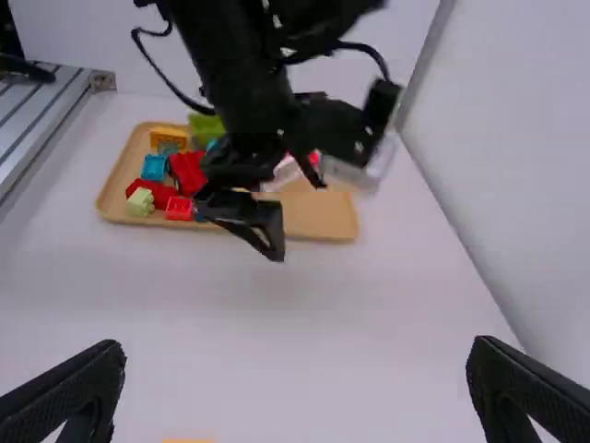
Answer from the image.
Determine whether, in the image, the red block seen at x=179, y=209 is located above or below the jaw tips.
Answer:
In the image, the red block seen at x=179, y=209 is above the jaw tips.
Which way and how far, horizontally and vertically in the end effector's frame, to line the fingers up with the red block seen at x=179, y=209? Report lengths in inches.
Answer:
Move 6.4 inches left and 4.8 inches down.
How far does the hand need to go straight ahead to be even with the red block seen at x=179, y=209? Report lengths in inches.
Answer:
Looks like 15.0 inches.
